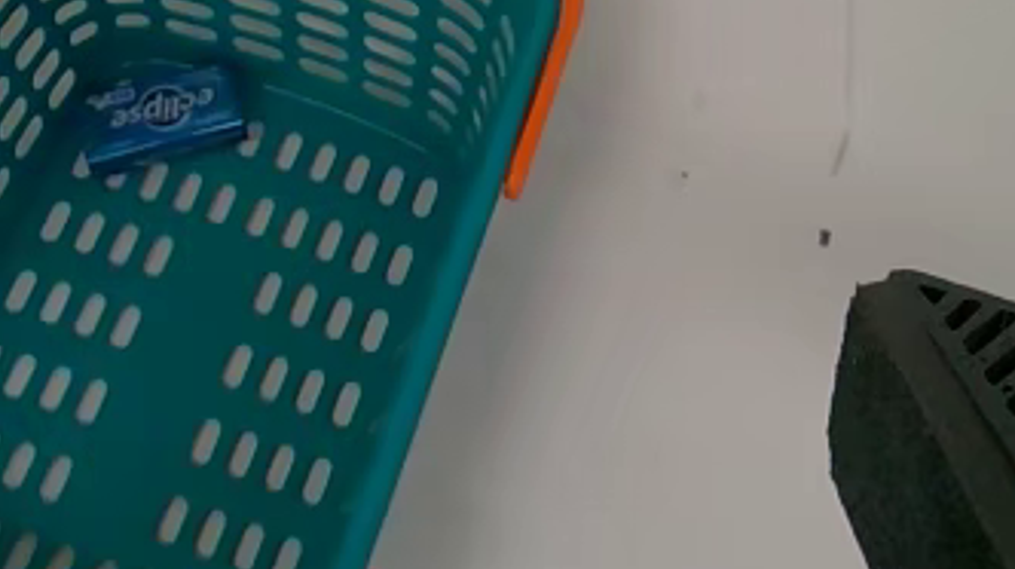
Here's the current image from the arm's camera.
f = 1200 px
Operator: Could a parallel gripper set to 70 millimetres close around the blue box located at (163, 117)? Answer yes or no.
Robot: Yes
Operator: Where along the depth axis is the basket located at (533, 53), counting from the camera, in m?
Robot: Estimated at 0.400 metres.
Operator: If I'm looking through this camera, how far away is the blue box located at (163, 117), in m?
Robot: 0.581 metres from the camera.
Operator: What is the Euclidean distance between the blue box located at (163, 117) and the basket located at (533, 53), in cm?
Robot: Estimated: 25.0 centimetres.
